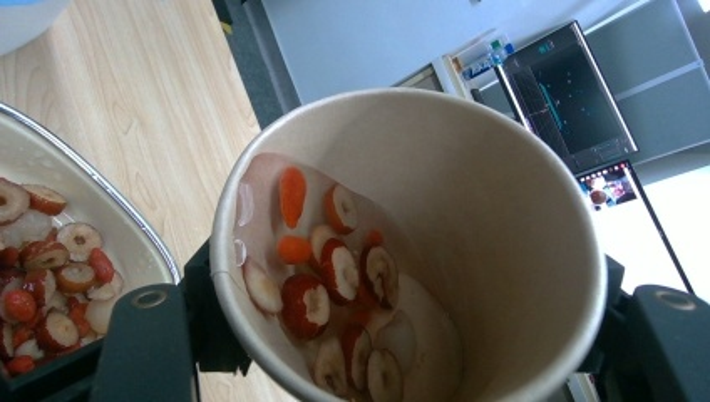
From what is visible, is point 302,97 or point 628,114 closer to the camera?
point 302,97

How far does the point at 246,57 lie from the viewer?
1.575 m

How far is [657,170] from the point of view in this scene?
1995 millimetres

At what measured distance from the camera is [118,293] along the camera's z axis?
0.546 ft

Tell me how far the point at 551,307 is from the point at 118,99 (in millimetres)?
382

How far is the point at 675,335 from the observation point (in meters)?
0.055

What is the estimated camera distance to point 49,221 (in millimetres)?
157

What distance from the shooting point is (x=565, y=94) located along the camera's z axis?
1.699m

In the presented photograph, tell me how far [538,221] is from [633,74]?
8.043 ft

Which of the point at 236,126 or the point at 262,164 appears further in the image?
the point at 236,126

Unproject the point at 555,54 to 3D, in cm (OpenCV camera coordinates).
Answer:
(93.9, -68.3, 168.6)

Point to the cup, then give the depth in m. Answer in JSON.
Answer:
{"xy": [503, 193], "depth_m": 0.094}

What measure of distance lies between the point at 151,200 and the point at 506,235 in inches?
12.52

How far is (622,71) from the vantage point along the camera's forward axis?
1951 mm

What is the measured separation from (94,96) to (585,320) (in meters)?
0.383

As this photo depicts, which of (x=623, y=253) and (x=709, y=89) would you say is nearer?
(x=623, y=253)

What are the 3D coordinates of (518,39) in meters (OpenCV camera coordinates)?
(0.700, -0.688, 1.540)

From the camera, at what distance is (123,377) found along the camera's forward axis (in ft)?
0.162
